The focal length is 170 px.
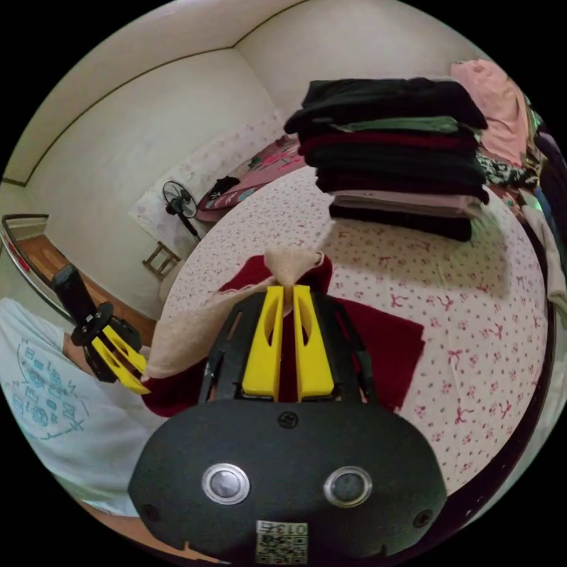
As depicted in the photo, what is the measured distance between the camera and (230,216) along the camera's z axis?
921 millimetres

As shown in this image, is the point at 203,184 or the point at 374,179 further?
the point at 203,184

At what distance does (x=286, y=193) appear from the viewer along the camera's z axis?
735 mm

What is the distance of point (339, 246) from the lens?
1.315 ft

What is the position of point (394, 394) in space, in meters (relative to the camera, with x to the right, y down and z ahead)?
(0.155, 0.154, 0.179)

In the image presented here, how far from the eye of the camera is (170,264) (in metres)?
1.844

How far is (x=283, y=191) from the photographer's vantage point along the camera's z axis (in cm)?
76.6

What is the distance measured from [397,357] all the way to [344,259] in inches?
9.17

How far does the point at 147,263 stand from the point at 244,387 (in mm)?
2291

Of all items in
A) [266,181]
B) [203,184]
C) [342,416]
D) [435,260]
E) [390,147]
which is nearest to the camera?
[342,416]

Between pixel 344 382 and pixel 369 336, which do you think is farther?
pixel 369 336

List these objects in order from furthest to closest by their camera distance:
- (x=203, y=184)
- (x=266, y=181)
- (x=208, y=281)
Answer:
1. (x=203, y=184)
2. (x=266, y=181)
3. (x=208, y=281)

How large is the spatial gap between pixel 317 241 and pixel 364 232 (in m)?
0.125

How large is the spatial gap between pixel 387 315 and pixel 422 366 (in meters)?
0.100

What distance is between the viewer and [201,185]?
1.838 m

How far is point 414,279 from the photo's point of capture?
265 millimetres

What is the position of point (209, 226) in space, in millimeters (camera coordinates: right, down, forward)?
(-911, -702, 1941)

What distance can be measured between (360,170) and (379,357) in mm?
340

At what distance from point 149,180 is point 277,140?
1.980 metres

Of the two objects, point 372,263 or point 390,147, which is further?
point 372,263

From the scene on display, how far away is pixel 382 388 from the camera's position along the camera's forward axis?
19.1cm

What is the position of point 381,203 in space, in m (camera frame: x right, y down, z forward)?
(0.223, -0.184, 0.332)

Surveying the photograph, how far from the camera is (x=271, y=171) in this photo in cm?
142.6
